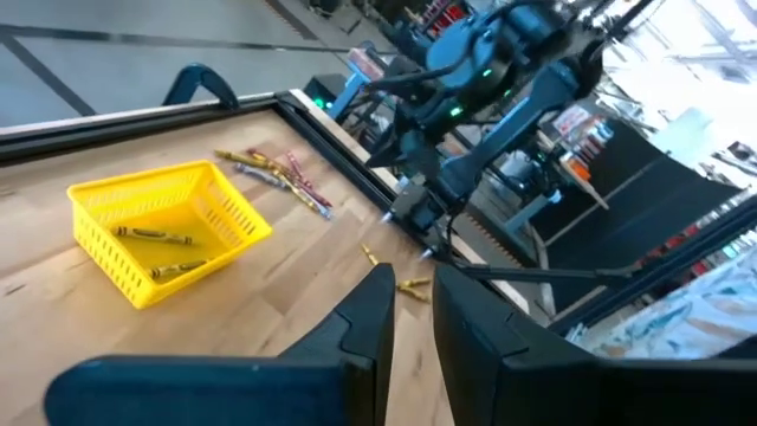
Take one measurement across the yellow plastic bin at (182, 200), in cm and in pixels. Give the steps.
Real span ≈ 14.7 cm
Opposite edges: (92, 256), (229, 182)
Span in the image = sqrt((229 - 92)^2 + (256 - 182)^2) = 156 px
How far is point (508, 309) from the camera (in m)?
0.08
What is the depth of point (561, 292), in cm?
368.7
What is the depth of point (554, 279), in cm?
72.5
